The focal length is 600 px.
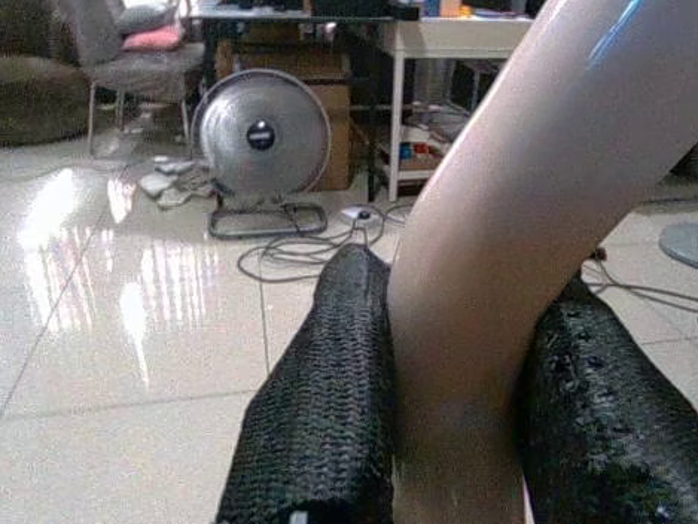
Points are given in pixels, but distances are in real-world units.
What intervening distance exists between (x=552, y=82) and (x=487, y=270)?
0.074 feet

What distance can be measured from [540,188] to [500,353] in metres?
0.021

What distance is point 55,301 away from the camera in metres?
1.570

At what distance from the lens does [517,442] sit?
0.080 meters

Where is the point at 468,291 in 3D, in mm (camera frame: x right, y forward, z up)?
(14, 72, -3)

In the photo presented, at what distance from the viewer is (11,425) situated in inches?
46.72

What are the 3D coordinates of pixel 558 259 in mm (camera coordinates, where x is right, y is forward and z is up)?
(25, 71, 0)

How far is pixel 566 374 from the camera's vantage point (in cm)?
6.6

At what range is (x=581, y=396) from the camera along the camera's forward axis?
62mm

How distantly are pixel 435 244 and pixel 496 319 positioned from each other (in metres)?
0.012

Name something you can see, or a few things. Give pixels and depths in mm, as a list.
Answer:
- dustpan handle [570,134]: 65 mm

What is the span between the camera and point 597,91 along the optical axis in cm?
6.4

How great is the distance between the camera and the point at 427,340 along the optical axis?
0.076 m

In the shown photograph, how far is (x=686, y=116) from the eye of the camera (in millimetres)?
65
